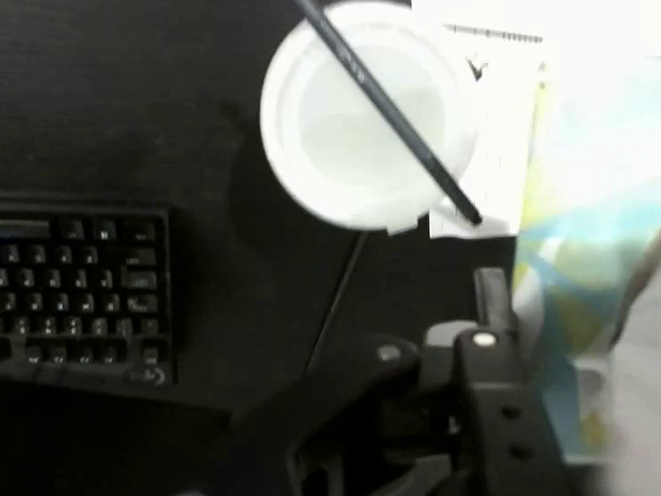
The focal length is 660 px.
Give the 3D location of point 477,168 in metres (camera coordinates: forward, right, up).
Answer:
(0.534, 0.121, 0.065)

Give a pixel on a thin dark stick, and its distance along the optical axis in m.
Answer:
(372, 88), 0.299 m

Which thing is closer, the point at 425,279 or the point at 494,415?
the point at 494,415

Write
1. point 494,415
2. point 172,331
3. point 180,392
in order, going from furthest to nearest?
point 180,392 > point 172,331 > point 494,415

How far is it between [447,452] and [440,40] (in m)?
0.230

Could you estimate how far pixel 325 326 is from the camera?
0.583m

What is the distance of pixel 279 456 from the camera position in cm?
9.5

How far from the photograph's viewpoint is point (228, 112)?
51.8 centimetres

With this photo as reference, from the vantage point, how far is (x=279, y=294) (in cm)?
57.1

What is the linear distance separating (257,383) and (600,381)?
0.508 meters

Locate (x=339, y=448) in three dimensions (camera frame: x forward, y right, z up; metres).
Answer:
(0.104, 0.002, -0.032)

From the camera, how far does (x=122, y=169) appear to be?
0.531 m

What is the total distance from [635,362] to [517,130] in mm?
439

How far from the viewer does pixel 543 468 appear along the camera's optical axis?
0.085 m

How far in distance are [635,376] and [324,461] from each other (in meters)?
0.054

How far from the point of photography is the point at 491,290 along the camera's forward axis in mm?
149

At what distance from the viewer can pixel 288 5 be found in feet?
1.618

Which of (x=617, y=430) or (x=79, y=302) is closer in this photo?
(x=617, y=430)
